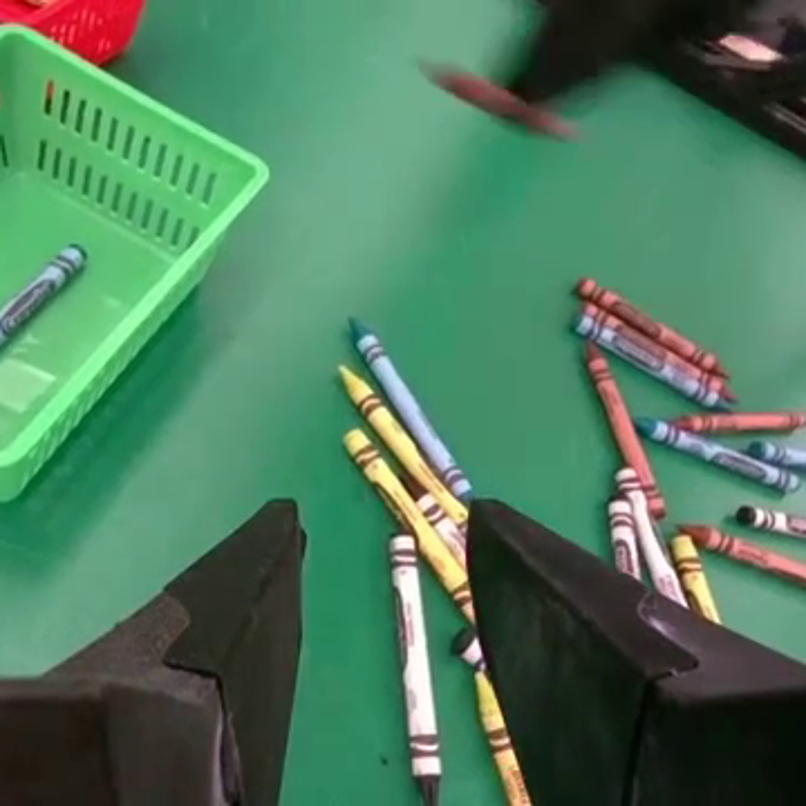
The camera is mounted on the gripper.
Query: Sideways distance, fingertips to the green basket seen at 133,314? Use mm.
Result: Left 64 mm
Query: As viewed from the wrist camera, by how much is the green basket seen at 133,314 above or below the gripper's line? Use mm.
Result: Up 9 mm
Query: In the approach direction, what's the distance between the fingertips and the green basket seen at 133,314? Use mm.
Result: About 111 mm
